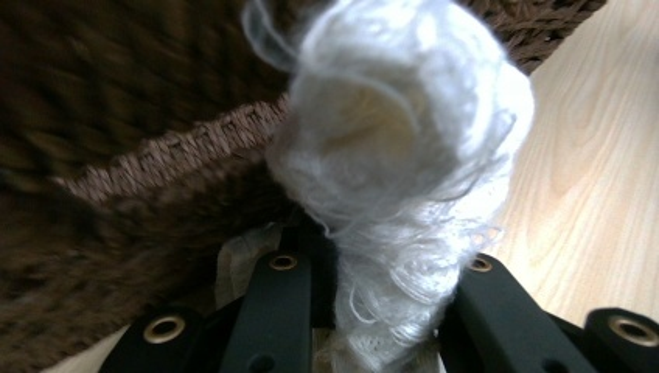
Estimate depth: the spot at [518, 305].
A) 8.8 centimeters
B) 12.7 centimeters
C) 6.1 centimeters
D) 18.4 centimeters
C
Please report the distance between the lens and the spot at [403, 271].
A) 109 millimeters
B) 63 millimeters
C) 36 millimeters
B
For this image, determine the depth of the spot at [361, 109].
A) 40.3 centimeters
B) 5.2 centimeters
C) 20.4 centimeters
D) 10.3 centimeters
B
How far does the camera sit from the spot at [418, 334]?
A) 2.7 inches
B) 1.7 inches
A
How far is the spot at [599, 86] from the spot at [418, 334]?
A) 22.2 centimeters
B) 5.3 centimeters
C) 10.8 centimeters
A
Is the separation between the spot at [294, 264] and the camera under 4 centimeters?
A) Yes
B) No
B
